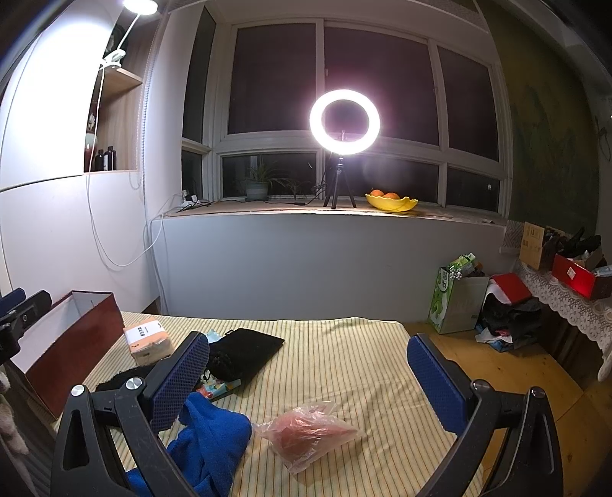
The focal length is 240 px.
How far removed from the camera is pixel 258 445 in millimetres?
225

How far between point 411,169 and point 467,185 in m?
0.510

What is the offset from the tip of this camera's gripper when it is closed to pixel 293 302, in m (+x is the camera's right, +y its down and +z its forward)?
(-0.055, 0.099, 0.736)

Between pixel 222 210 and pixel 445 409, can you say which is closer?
pixel 445 409

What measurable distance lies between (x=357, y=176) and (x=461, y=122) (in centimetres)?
98.6

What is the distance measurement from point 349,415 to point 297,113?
1557 millimetres

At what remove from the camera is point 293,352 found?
40.9 centimetres

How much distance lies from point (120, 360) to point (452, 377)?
20.55 inches

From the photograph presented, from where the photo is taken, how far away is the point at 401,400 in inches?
11.40

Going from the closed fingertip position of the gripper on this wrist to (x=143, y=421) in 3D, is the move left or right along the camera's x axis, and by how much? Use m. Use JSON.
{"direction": "left", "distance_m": 0.048}

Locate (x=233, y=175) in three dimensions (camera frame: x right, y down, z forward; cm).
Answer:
(-49.0, -59.8, 142.9)

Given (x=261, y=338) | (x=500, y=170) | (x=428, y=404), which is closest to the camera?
(x=428, y=404)

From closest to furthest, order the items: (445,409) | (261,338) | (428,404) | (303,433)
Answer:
(445,409), (303,433), (428,404), (261,338)

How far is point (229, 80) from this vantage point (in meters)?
1.168

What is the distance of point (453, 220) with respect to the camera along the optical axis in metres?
0.774

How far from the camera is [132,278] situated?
680mm

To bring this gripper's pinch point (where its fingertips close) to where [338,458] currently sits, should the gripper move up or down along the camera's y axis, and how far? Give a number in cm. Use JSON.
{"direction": "down", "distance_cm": 19.1}

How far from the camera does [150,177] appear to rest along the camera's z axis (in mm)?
734

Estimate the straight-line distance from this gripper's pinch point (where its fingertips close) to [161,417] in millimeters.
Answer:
90

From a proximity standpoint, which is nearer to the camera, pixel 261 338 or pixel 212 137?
pixel 261 338

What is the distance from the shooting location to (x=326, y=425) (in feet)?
0.739

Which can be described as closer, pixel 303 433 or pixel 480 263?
pixel 303 433

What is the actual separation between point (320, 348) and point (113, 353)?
1.438 feet

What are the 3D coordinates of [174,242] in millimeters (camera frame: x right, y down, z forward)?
(-504, -89, 790)

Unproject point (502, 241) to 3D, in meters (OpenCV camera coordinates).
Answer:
(0.864, -0.108, 0.785)

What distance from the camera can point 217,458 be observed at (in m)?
0.173

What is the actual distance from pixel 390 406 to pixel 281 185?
4.289ft
